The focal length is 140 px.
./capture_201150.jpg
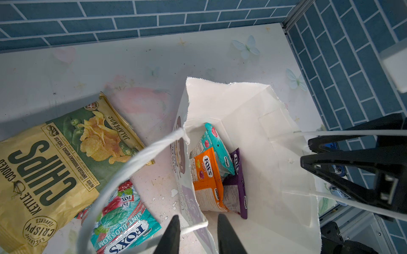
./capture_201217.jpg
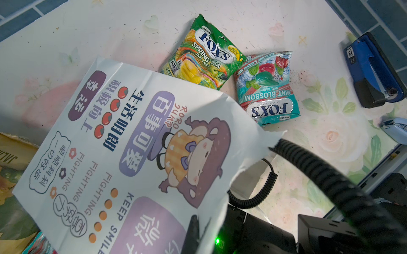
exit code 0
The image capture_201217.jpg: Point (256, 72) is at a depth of 0.28 m.
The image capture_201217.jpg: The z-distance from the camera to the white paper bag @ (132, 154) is 0.13 m.
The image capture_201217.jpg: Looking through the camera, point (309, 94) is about 0.34 m away.
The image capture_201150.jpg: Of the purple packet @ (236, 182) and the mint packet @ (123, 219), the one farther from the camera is the mint packet.
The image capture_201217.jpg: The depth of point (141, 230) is 0.11 m.
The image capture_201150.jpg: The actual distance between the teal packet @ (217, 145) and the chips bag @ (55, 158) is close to 0.31 m.
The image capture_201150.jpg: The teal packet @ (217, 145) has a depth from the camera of 0.29 m.
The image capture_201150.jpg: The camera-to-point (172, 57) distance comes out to 0.47 m.
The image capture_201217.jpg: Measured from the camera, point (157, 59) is 0.32 m away.
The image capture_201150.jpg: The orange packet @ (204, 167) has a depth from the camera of 0.30 m.
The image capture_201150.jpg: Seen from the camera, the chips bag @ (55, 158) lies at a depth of 0.27 m.
